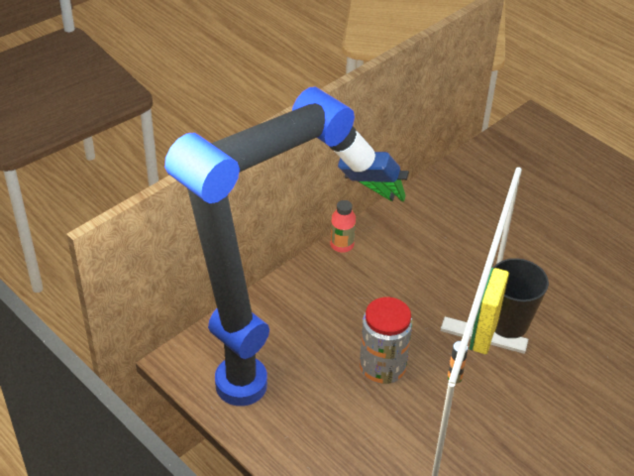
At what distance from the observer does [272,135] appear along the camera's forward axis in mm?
1612

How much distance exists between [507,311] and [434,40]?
0.859 meters

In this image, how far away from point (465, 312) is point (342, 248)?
0.915 feet

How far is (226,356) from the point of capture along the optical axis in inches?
72.89

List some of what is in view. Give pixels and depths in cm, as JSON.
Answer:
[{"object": "bottle", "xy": [343, 227], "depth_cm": 212.3}, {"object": "sponge", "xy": [488, 311], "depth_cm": 157.3}]

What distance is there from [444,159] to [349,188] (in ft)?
0.726

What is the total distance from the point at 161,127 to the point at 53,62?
0.589 metres

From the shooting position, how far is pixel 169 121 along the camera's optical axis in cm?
339.9

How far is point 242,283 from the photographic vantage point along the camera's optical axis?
67.03 inches

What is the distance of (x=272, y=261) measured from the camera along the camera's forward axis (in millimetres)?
2361

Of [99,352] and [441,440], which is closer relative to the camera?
[441,440]

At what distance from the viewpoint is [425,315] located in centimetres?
206.1

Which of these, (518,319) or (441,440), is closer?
(441,440)

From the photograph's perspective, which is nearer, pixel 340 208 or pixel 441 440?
pixel 441 440

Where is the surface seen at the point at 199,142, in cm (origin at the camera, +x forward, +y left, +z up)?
(149.8, 16.2, 13.2)

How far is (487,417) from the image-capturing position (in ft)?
6.232

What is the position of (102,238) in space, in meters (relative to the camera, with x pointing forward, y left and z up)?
(1.916, 0.378, -0.001)

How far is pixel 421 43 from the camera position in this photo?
2.310m
